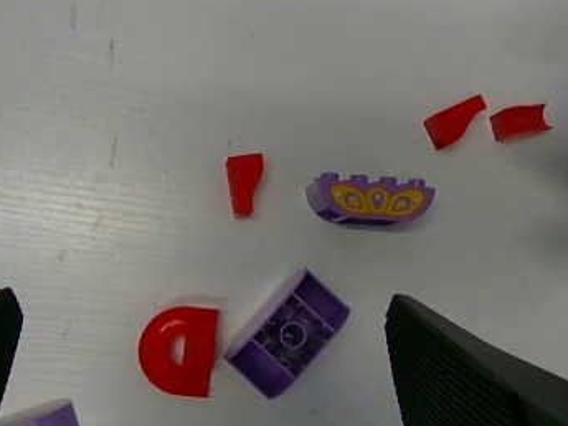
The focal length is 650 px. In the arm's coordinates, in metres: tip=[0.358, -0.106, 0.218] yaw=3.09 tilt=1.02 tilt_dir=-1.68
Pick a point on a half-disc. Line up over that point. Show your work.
Half-disc: pixel (179, 350)
Where the gripper would land: (182, 309)
Gap right in the picture ≈ -0.001 m
Gap up in the picture ≈ -0.021 m
Picture right, in the arm's axes = (cos(yaw), sin(yaw)) = (cos(3.09), sin(3.09)) = (-0.999, 0.052)
Picture up, in the arm's axes = (-sin(yaw), cos(yaw)) = (-0.052, -0.999)
Move = gap right × picture right + gap up × picture up = -0.001 × (-0.999, 0.052) + (-0.021) × (-0.052, -0.999) = (0.002, 0.021) m
New position = tip + move = (0.358, -0.106) + (0.002, 0.021) = (0.360, -0.085) m
Distance to move = √(0.002² + 0.021²) = 0.021 m
Already lined up (within 0.02 m)? 0.021 ≥ 0.02, so no
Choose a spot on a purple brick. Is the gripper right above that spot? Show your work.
Purple brick: pixel (286, 334)
Where the gripper would land: (182, 309)
Gap right in the picture ≈ 0.052 m
Gap up in the picture ≈ -0.011 m
Picture right, in the arm's axes = (cos(yaw), sin(yaw)) = (cos(3.09), sin(3.09)) = (-0.999, 0.052)
Picture up, in the arm's axes = (-sin(yaw), cos(yaw)) = (-0.052, -0.999)
Move = gap right × picture right + gap up × picture up = 0.052 × (-0.999, 0.052) + (-0.011) × (-0.052, -0.999) = (-0.051, 0.014) m
New position = tip + move = (0.358, -0.106) + (-0.051, 0.014) = (0.307, -0.092) m
Distance to move = √((-0.051)² + 0.014²) = 0.053 m
Lined up (within 0.02 m)? 0.053 ≥ 0.02, so no
